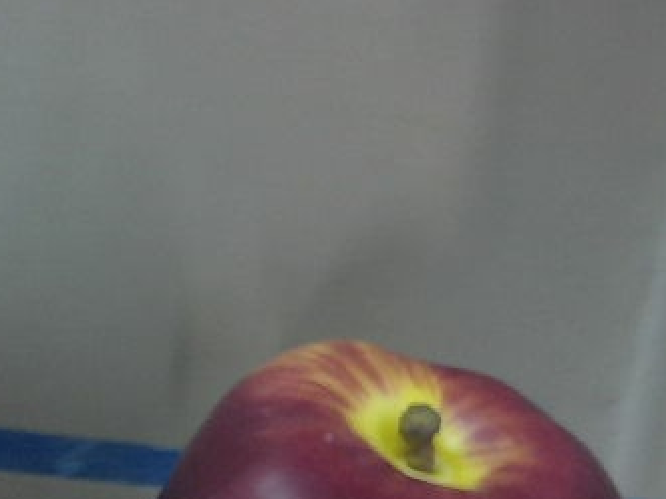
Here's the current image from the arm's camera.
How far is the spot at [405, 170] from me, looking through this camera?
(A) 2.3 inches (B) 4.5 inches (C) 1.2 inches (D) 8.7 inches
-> D
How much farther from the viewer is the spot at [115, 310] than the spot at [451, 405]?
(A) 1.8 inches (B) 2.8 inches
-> B
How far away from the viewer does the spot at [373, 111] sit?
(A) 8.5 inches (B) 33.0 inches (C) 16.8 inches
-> A
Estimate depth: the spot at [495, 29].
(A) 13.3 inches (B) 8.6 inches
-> B
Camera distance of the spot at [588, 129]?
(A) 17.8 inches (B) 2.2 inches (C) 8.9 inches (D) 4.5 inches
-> C
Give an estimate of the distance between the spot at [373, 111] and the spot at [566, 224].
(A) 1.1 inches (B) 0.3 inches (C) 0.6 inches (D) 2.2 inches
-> D
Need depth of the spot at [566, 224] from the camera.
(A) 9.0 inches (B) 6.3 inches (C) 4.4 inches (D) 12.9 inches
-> A
